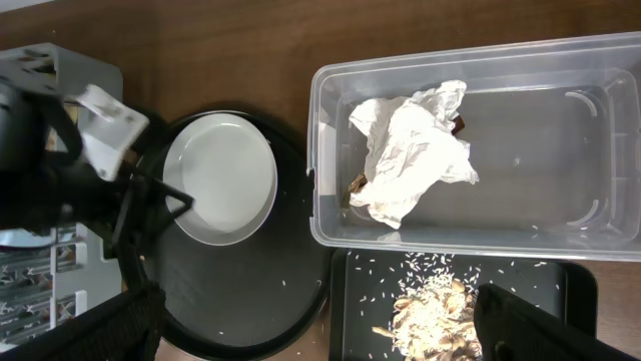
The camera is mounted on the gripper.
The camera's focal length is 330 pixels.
<question>how much do we shift the wrist sideways to center the fingers on the plate at <218, 161>
Reply in plain English.</question>
<answer>Compared with the fingertips, the plate at <218, 161> sits off to the side by 14.9 centimetres to the left.</answer>
<question>Along the approach direction, how far is the plate at <218, 161> past the fingertips? Reply in plain English.</question>
<answer>Moving straight along its axis, the tool tip reaches the level of the plate at <218, 161> after 37.7 centimetres.</answer>
